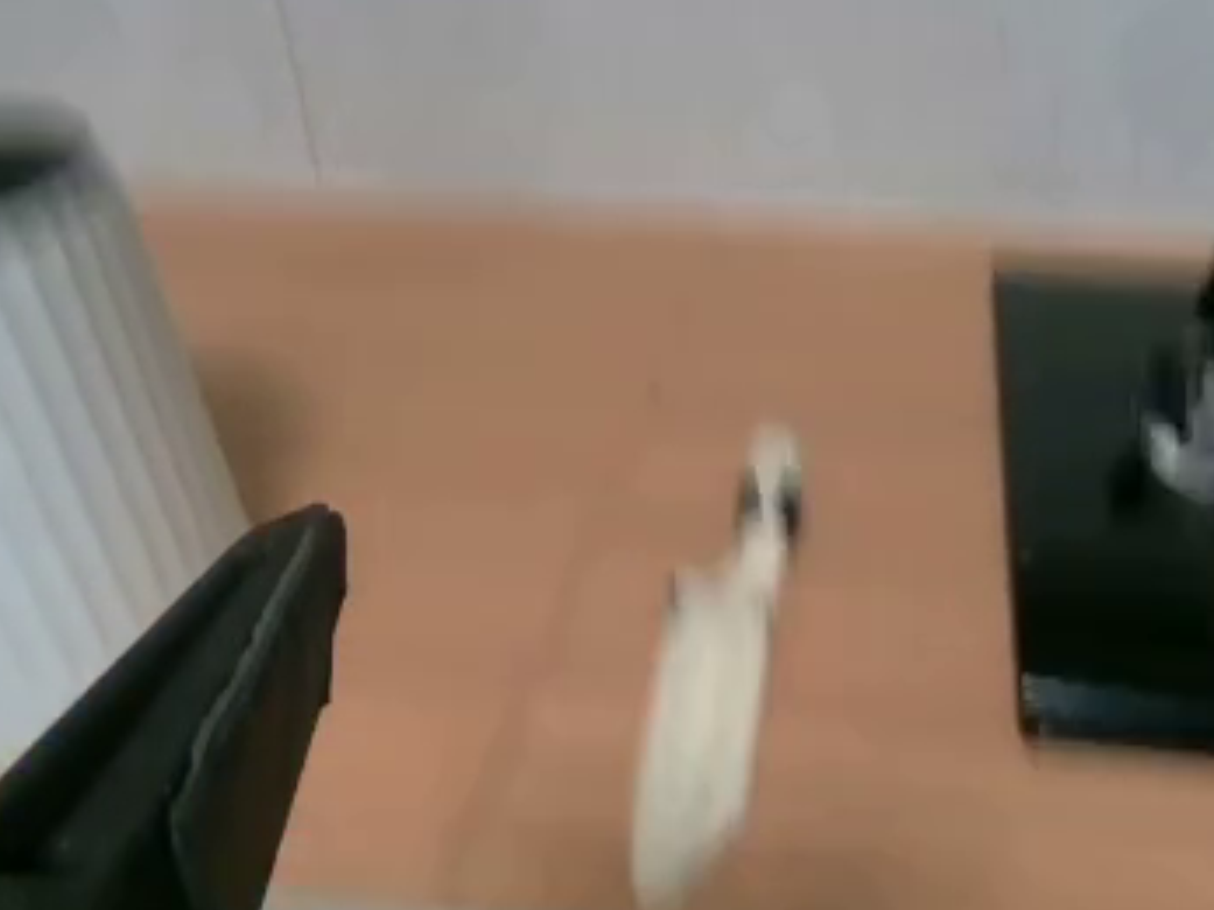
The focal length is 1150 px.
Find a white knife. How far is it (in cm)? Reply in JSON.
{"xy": [711, 722], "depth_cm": 42.0}
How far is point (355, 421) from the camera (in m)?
0.60
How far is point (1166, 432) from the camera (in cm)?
57.2
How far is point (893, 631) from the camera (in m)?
0.47
